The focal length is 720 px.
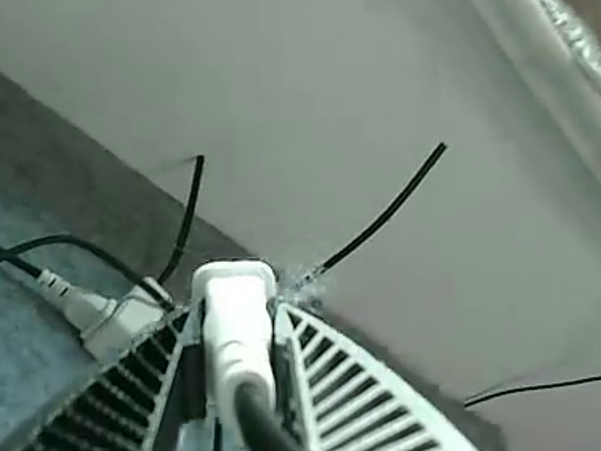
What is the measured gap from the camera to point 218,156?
0.48 metres

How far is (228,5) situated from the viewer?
1.332 ft

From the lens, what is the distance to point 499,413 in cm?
74.6

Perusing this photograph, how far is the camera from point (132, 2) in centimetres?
40.0

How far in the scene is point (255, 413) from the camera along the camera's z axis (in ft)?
0.33

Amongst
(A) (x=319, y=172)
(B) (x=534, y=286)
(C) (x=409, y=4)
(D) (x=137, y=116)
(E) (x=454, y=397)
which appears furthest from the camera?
(E) (x=454, y=397)

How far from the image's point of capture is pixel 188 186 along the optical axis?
1.645 feet

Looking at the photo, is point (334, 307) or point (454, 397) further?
point (454, 397)

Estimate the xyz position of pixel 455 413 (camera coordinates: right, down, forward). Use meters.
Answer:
(0.150, 0.181, 0.712)

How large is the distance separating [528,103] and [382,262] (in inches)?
6.68

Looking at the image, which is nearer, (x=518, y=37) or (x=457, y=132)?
(x=518, y=37)

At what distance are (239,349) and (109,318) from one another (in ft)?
0.80

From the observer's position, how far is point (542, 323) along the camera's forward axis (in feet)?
2.12

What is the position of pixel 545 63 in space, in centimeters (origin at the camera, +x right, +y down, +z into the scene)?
(14.1, -9.3, 42.7)

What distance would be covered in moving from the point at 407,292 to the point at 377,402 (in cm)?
50.9

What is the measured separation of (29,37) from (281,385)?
0.36 m

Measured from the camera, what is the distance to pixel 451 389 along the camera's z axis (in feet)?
2.33
